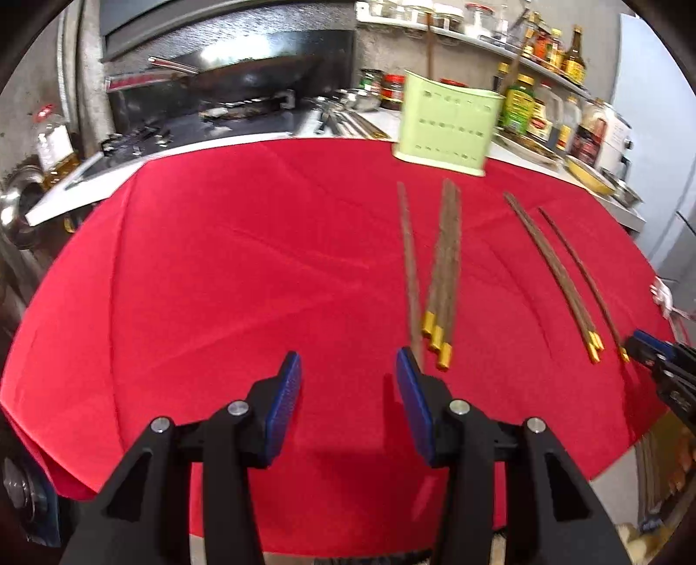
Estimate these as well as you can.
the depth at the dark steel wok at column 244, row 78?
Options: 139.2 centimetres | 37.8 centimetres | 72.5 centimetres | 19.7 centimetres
37.8 centimetres
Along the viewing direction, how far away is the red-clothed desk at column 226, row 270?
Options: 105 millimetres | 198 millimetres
198 millimetres
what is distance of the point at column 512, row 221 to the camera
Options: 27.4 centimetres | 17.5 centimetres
27.4 centimetres
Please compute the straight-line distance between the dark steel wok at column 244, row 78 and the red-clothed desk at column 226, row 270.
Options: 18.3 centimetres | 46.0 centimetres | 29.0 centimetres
46.0 centimetres
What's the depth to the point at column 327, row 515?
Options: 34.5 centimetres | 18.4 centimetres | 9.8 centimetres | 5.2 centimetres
9.8 centimetres
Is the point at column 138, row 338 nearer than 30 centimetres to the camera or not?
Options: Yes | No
Yes
